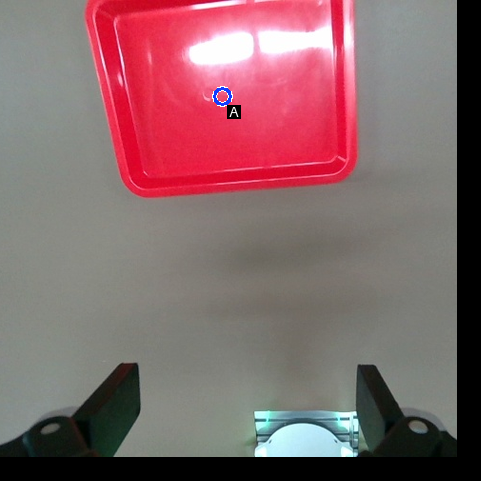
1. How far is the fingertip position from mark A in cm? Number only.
42.9
